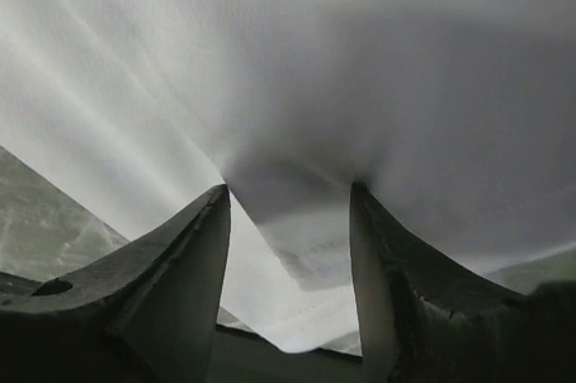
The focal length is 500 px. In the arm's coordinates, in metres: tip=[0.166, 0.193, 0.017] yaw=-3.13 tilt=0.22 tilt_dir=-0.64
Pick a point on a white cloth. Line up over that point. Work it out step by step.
White cloth: at (452, 20)
Spot straight below the gripper: (292, 182)
Error right in the image ≈ 0.038 m
Error up in the image ≈ 0.058 m
Image right, in the arm's axes = (cos(yaw), sin(yaw)) = (cos(-3.13), sin(-3.13)) = (-1.000, -0.012)
Image up, in the arm's axes = (-sin(yaw), cos(yaw)) = (0.012, -1.000)
Move = error right × image right + error up × image up = 0.038 × (-1.000, -0.012) + 0.058 × (0.012, -1.000) = (-0.037, -0.058) m
New position = tip + move = (0.166, 0.193) + (-0.037, -0.058) = (0.129, 0.135) m
Distance to move = √((-0.037)² + (-0.058)²) = 0.069 m
Lined up before moving (within 0.02 m)? 0.069 ≥ 0.02, so no
